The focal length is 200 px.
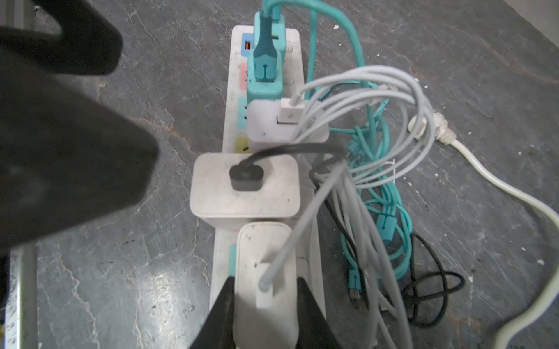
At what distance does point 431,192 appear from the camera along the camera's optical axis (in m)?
0.201

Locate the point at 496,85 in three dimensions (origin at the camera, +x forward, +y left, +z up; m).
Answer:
(0.265, -0.310, 0.112)

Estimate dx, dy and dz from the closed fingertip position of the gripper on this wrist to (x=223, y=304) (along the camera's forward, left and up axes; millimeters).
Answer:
(-21, 15, 4)

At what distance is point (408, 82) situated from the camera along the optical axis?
84 millimetres

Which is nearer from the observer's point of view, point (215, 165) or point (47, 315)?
point (215, 165)

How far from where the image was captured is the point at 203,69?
236 mm

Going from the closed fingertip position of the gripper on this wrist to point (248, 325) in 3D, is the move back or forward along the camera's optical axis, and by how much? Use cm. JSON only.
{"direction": "back", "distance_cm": 2.0}

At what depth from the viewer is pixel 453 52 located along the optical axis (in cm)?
28.2

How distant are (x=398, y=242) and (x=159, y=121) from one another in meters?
0.262

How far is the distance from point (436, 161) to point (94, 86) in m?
0.385

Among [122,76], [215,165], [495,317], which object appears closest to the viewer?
[215,165]

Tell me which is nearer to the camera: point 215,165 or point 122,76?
point 215,165

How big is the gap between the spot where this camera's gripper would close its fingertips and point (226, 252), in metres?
0.054

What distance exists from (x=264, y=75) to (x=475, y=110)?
11.36 inches

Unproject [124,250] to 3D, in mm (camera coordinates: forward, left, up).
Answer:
(162, 118, -59)

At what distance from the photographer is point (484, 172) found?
20.9 cm

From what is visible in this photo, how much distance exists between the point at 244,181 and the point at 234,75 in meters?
0.146

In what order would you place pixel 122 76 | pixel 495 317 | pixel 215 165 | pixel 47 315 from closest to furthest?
pixel 215 165 < pixel 47 315 < pixel 495 317 < pixel 122 76

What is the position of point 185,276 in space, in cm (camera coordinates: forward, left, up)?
(15.9, 6.6, -7.8)

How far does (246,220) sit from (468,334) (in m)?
0.211

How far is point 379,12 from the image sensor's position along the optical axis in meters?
0.303

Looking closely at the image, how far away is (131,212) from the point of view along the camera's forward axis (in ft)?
0.568

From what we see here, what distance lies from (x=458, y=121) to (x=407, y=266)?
7.48 inches

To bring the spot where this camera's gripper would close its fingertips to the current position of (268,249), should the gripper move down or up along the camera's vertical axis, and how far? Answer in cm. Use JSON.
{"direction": "up", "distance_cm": 2.0}

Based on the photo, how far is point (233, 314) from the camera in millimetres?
78

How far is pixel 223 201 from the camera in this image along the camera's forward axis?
0.308ft
